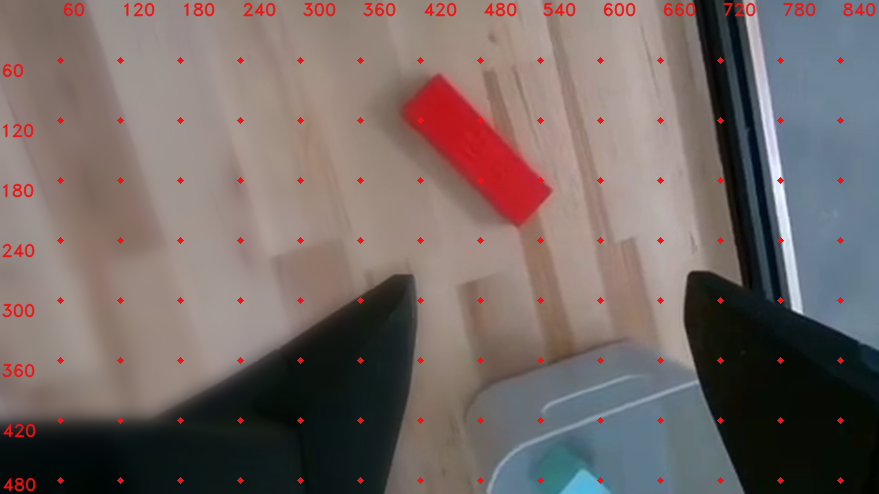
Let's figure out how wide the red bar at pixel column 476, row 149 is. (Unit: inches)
1.2
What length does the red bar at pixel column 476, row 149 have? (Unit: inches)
3.6
